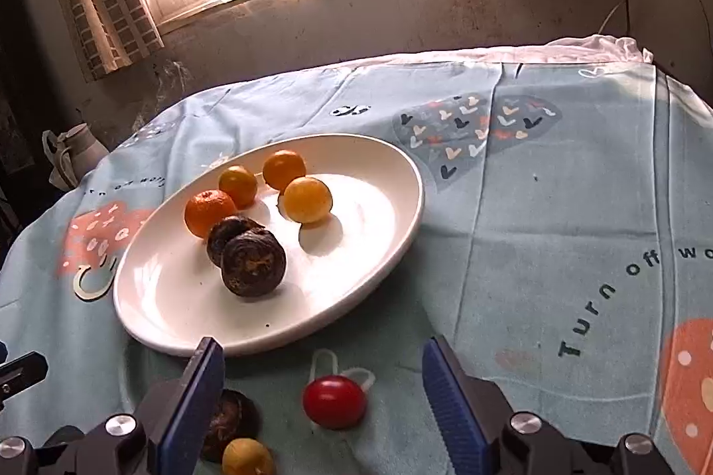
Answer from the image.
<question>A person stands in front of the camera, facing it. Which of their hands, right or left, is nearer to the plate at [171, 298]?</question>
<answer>right</answer>
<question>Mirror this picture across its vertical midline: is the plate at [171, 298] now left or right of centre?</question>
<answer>right</answer>
